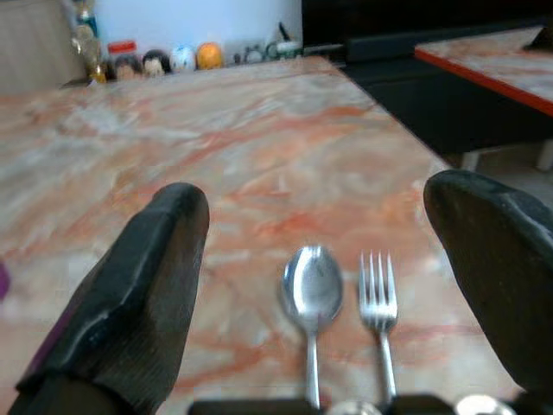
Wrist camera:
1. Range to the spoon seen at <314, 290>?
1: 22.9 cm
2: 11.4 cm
1
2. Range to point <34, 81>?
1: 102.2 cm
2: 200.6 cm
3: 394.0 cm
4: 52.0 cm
1
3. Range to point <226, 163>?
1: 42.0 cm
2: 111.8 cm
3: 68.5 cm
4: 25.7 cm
1
